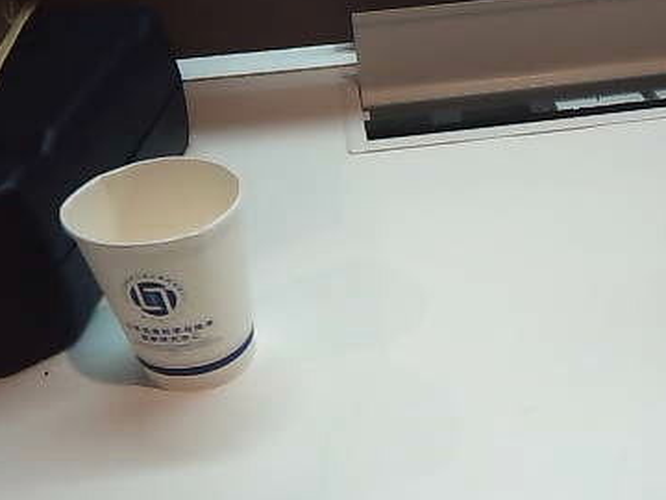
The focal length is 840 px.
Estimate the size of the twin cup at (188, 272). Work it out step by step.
Physical span ≈ 10.2 cm
Edges: (130, 165), (241, 367)
Span in the image = sqrt((241 - 130)^2 + (367 - 165)^2) = 230 px
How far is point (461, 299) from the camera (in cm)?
42.4
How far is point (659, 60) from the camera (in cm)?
64.8
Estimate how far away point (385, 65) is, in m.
0.630
